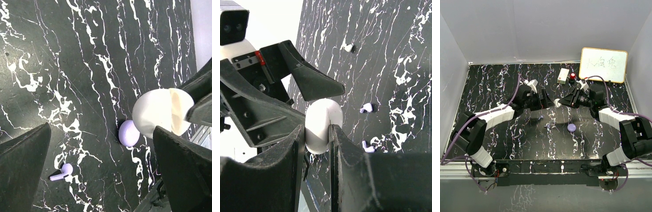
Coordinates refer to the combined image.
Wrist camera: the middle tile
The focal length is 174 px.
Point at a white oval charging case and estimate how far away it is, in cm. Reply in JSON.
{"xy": [320, 119], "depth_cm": 14.0}
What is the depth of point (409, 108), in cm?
23.6
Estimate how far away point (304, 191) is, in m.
0.556
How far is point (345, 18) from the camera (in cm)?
39.4
